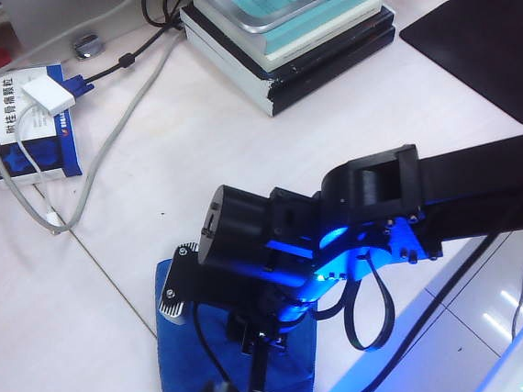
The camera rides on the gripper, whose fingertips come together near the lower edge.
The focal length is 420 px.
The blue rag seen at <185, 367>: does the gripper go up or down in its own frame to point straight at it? down
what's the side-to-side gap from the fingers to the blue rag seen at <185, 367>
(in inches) 2.8 to the left
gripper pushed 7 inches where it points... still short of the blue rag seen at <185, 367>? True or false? True.
